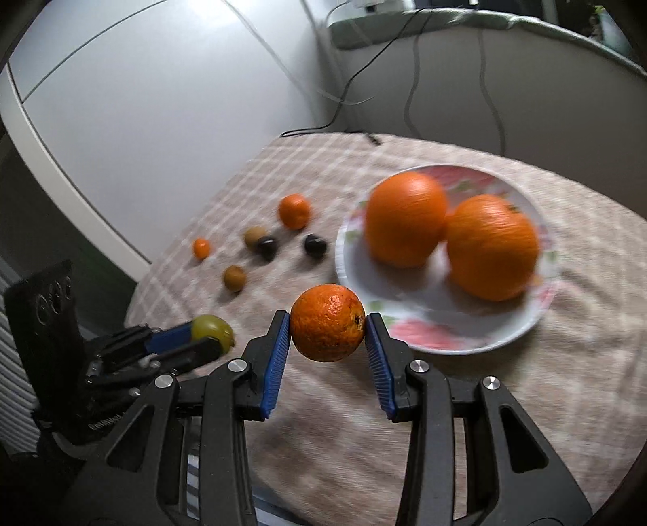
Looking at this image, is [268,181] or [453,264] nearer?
[453,264]

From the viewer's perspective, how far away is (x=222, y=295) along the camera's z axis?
24.9cm

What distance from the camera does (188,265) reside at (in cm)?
30.0

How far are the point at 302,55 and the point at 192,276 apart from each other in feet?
1.788

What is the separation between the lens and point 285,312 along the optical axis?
0.116 metres

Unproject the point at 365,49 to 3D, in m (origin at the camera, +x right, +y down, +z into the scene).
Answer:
(0.094, -0.478, 0.426)

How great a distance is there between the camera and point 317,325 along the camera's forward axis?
4.14 inches

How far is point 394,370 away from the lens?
0.075 m

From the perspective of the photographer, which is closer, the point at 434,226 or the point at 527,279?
the point at 527,279

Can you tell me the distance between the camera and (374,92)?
0.517 meters

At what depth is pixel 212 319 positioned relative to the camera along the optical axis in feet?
0.533

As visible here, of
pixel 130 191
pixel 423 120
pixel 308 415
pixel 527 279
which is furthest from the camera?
pixel 423 120

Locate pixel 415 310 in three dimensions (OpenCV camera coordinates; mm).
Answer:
(63, 38, 163)

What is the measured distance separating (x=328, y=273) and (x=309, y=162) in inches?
8.11

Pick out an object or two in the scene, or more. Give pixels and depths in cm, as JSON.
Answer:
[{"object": "small orange mandarin", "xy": [327, 322], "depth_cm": 10.5}, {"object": "flowered white plate", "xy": [404, 319], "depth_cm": 15.2}]

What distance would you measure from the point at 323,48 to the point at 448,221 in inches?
23.94

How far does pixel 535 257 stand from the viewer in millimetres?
110

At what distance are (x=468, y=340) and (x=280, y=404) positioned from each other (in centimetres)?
13.7
